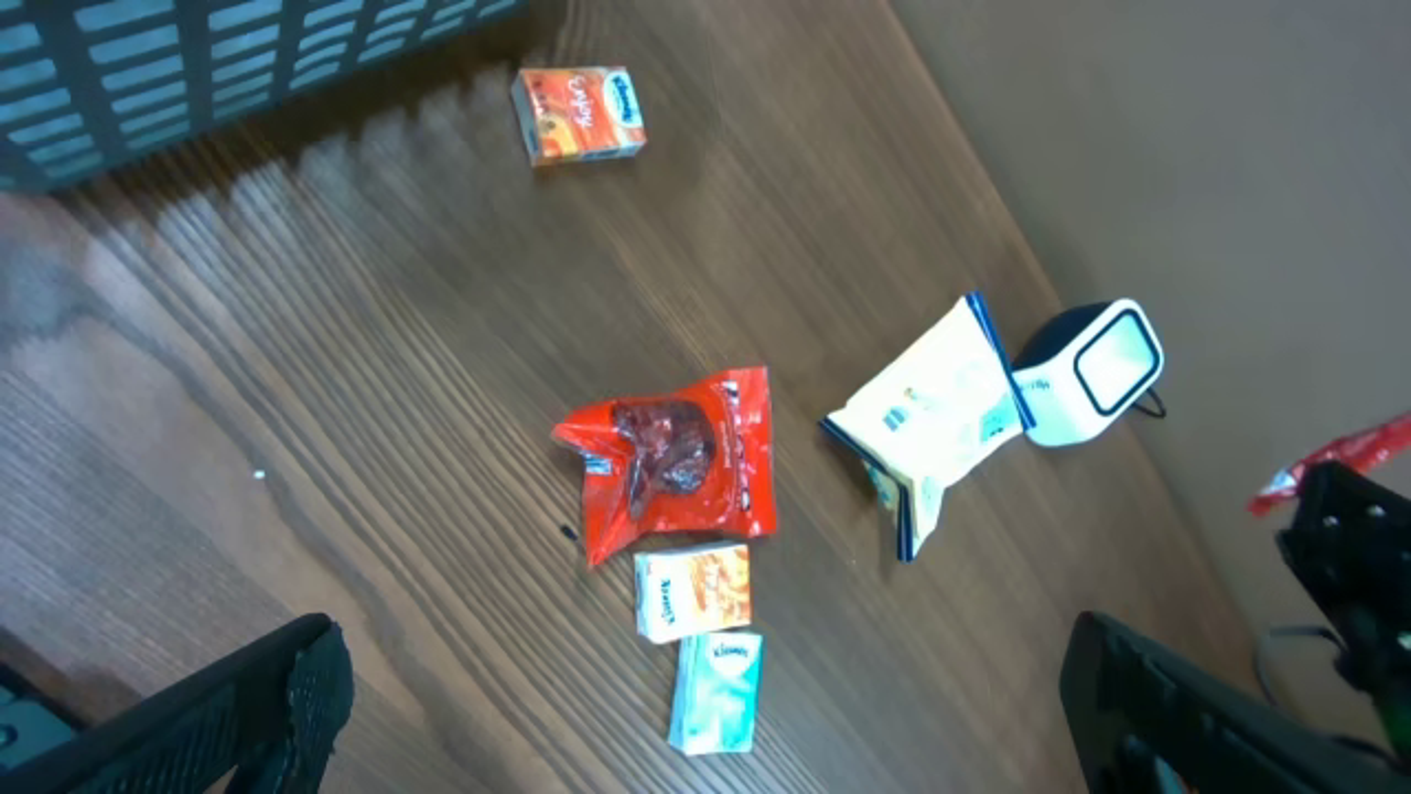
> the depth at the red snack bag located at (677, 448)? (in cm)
42.6
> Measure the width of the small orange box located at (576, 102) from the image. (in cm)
7.5
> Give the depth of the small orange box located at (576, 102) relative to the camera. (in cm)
43.6
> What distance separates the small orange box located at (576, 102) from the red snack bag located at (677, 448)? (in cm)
22.0
